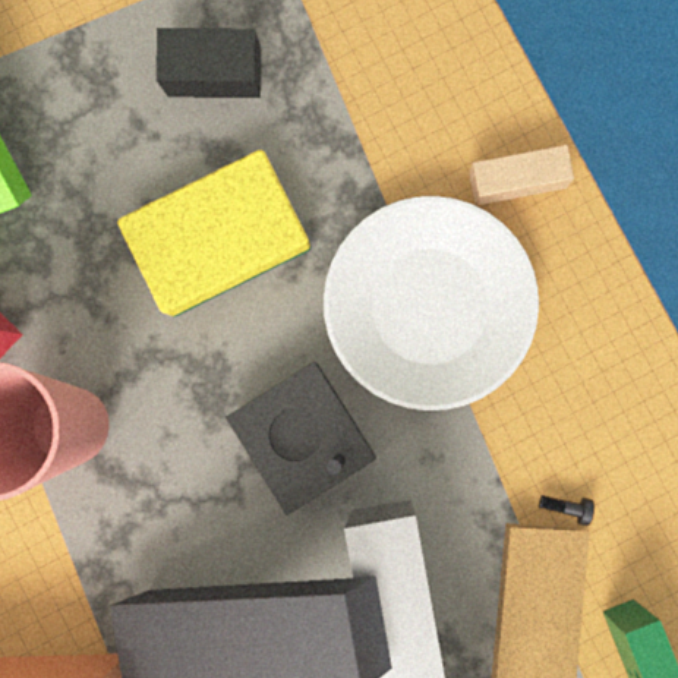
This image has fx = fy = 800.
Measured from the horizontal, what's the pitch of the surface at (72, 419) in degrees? 84
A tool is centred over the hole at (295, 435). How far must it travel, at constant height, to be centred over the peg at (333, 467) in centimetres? 3.4
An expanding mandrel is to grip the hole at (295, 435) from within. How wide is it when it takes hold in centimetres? 3.5
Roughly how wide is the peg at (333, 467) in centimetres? 0.9
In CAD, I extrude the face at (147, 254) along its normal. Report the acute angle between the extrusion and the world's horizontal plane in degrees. 90
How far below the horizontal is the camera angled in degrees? 84
